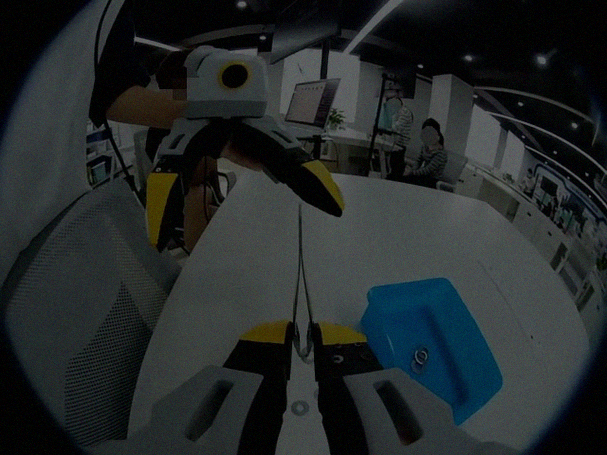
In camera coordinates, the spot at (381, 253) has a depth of 0.321 m.
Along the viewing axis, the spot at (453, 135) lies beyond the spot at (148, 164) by 2.013 m.
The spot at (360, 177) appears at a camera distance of 0.671 m.
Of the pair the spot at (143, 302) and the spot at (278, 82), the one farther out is the spot at (278, 82).
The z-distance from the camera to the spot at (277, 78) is 3.292 m.
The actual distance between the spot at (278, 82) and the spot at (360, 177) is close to 4.049 m.
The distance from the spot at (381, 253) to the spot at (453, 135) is 4.312 m.
